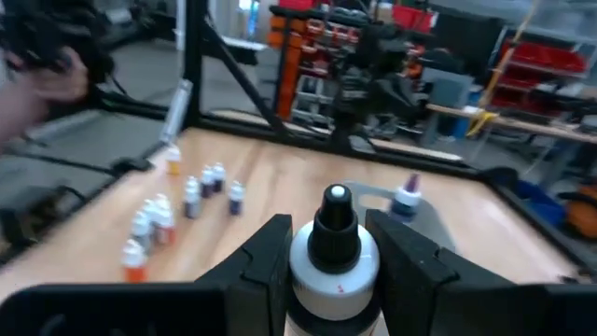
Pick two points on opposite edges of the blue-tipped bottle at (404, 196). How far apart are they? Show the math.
Real span ~ 3.0 cm
Endpoints: (395, 192), (418, 202)
Span in pixels = sqrt((418 - 395)**2 + (202 - 192)**2) = 25 px
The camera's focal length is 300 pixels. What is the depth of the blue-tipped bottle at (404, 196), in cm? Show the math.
Depth = focal length * real span / span in pixels = 300 * 3.0 / 25 = 36.0 cm
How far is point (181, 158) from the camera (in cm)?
56.4
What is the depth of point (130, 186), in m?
0.453
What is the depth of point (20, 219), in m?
0.297
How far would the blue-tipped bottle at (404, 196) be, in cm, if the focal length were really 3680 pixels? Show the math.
Depth = focal length * real span / span in pixels = 3680 * 3.0 / 25 = 441.6 cm
